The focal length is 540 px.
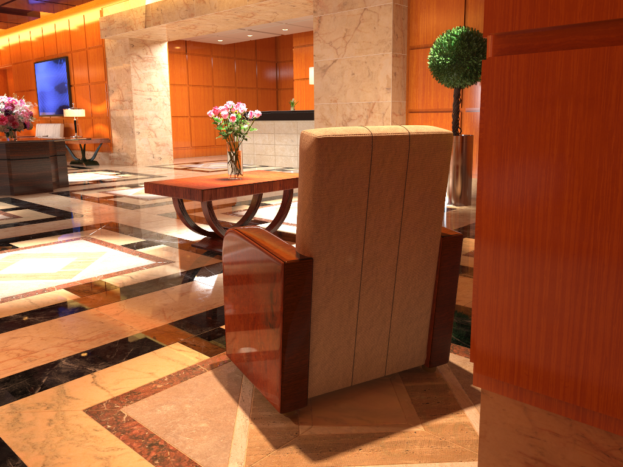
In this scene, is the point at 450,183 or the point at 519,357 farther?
the point at 450,183

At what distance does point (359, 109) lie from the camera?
7.22 m

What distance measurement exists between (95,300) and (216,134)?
12.2m

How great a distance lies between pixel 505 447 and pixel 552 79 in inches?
35.0

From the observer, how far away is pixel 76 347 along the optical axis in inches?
94.4

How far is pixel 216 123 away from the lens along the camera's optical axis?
13.4 ft

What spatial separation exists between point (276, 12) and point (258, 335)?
26.4 feet

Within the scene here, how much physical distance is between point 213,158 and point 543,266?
1323 centimetres

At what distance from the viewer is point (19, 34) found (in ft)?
49.8

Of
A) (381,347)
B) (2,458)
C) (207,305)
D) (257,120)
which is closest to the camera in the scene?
(2,458)

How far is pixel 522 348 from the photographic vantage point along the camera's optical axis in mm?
1235

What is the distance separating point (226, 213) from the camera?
228 inches

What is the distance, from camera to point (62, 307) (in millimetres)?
2908

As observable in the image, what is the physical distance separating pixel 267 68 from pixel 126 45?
5.16 m

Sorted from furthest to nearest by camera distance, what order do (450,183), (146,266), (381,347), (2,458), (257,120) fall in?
(257,120), (450,183), (146,266), (381,347), (2,458)

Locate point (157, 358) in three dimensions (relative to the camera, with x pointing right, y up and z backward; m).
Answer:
(-0.65, -0.62, -2.28)

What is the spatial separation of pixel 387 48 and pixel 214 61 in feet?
28.7

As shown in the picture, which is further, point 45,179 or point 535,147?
point 45,179

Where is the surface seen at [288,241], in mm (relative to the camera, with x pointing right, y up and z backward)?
(-188, -240, -4431)

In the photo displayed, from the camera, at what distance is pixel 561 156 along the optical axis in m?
1.12

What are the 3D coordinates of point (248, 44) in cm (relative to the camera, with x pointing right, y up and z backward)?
(-179, 478, -1533)

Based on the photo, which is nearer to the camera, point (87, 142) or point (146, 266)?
point (146, 266)

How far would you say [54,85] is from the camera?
551 inches
